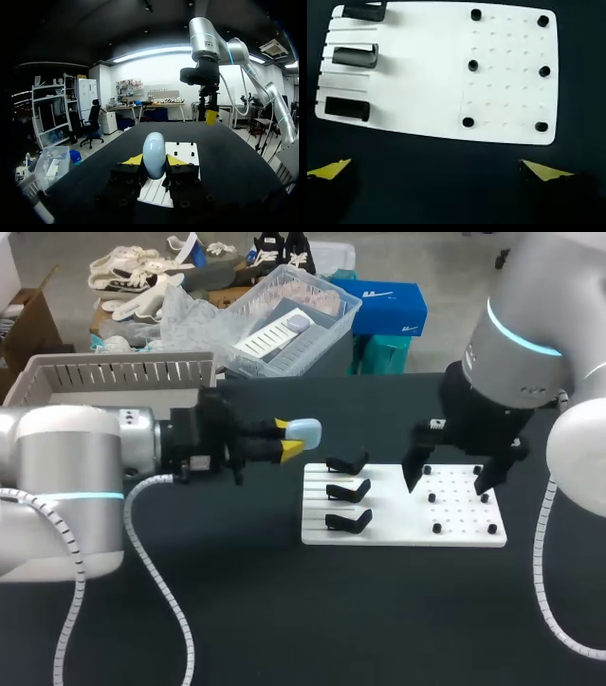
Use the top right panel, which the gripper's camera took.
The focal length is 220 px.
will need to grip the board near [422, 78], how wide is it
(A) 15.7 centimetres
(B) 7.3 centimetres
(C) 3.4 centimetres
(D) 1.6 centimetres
(A)
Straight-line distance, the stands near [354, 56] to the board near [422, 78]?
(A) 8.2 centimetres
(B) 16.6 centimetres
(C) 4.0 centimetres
(A)
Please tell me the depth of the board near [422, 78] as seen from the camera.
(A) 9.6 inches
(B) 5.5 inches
(A)
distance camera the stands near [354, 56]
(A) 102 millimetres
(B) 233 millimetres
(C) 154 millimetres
(B)
